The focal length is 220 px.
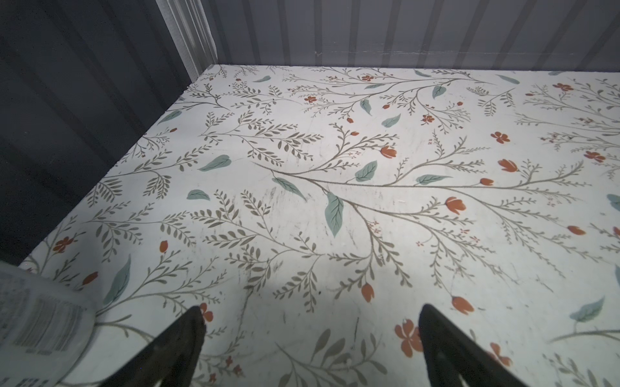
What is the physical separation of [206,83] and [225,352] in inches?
13.06

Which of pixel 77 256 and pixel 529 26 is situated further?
pixel 529 26

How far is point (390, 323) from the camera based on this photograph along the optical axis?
0.427ft

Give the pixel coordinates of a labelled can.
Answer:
(33, 322)

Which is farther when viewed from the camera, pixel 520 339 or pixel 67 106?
pixel 67 106

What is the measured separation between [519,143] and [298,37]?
33.4 centimetres

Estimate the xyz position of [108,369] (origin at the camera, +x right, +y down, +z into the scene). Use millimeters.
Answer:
(-116, 95, 124)

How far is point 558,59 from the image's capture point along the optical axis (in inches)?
12.74

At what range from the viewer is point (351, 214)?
0.18m

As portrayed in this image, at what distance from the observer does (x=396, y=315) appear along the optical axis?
0.434 ft

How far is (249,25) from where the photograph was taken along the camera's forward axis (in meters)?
0.36

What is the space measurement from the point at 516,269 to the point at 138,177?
1.056ft

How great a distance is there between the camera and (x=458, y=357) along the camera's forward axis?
0.230 feet

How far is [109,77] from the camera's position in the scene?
26.0 cm

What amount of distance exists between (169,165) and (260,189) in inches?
4.16

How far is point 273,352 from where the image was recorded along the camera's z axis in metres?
0.12

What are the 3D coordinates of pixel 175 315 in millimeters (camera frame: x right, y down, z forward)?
(-87, 74, 140)
